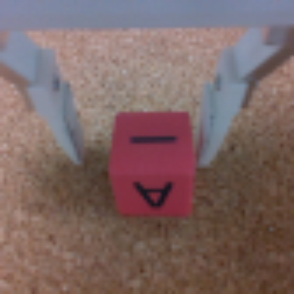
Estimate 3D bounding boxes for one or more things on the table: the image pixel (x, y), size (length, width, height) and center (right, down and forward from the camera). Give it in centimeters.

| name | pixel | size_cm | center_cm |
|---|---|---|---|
| red cube | [152, 169] | [3.5, 3.3, 3.7] | [0.3, 0.9, 16.9] |

